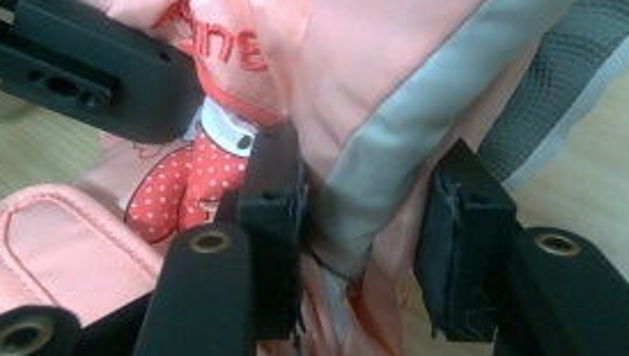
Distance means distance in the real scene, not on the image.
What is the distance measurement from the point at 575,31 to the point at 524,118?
2.1 cm

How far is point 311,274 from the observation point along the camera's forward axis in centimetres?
9.4

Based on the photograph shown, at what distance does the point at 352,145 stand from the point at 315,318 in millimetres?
36

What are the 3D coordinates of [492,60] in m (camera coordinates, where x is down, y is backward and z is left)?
(-0.017, -0.070, -0.025)

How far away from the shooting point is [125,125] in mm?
90

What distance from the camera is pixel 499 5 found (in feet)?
0.21

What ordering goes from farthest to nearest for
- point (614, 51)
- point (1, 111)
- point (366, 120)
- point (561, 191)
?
1. point (1, 111)
2. point (561, 191)
3. point (614, 51)
4. point (366, 120)

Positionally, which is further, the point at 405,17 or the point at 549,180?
the point at 549,180

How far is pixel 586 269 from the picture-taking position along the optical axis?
6.5 cm

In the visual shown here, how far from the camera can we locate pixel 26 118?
26.2 cm

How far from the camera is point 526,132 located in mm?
107

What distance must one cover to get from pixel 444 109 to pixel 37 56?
7.5cm

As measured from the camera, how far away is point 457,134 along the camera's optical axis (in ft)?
0.30

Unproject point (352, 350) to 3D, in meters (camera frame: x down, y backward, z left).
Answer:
(0.033, -0.098, -0.007)

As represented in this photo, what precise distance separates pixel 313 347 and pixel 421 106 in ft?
0.17

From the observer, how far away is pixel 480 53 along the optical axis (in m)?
0.07

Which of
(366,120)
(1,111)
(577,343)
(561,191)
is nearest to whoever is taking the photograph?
(577,343)

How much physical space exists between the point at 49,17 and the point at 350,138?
0.203 feet

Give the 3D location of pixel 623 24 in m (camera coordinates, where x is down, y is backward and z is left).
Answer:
(-0.032, -0.101, -0.063)

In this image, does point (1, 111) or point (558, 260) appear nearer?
point (558, 260)

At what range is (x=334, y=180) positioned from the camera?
8.6cm

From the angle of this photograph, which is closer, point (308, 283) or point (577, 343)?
point (577, 343)

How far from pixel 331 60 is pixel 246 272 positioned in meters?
0.03
